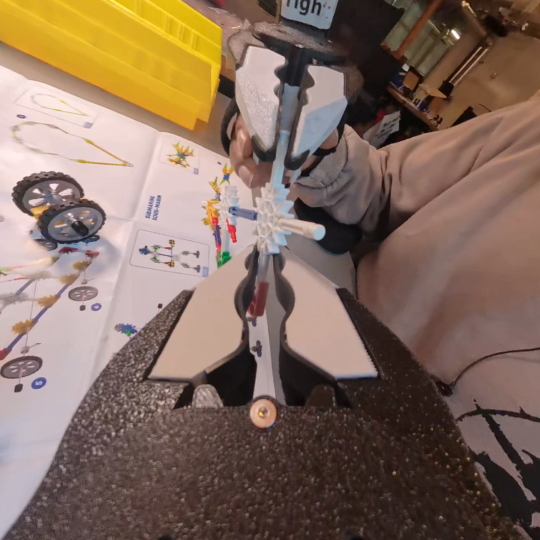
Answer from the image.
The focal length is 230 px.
[INFO] the spot at pixel (80, 168) camera distance: 24.0 cm.
[INFO] the spot at pixel (92, 66) distance from viewpoint: 30.3 cm.
[INFO] point-to-point distance the spot at pixel (92, 66)–the spot at pixel (384, 53): 351.8 cm.
[INFO] the spot at pixel (216, 94) / the spot at pixel (184, 0) distance: 14.1 cm.
